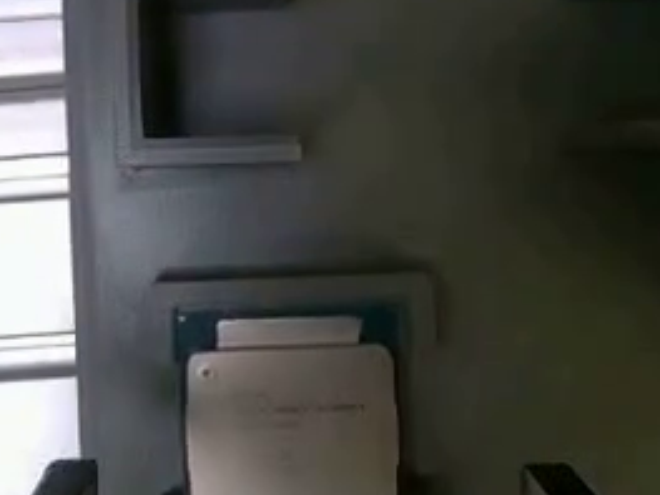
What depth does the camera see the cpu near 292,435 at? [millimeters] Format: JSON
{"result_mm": 196}
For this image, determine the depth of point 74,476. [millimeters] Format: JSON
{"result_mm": 137}
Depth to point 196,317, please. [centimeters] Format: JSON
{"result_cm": 19.6}
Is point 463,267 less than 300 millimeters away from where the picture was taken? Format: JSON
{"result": true}
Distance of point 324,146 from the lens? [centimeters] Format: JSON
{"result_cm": 20.7}
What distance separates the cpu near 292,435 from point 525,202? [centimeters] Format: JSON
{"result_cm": 6.9}
